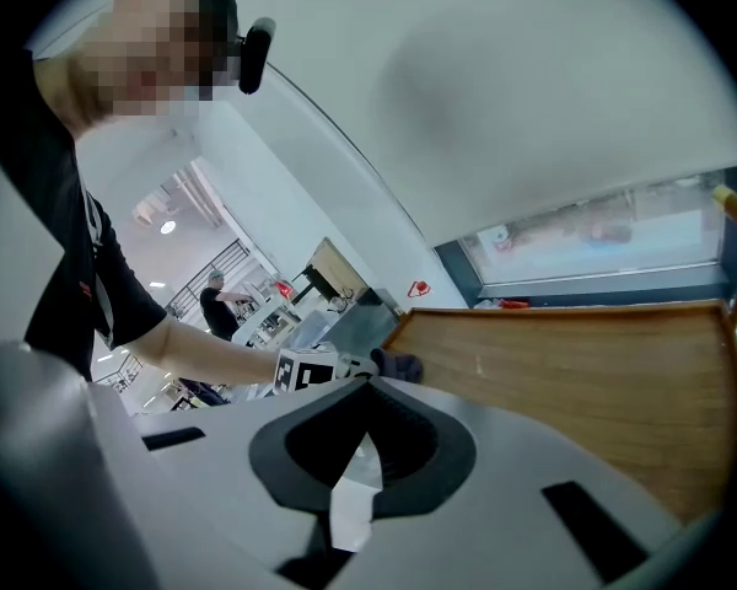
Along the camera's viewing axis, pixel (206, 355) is 230 mm out.
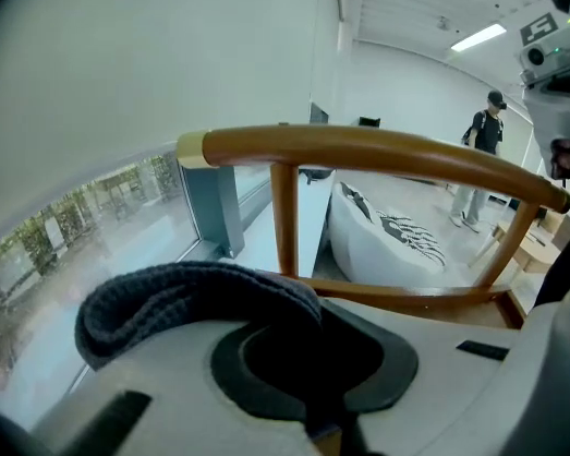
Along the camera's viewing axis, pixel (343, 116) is 2485 mm out.
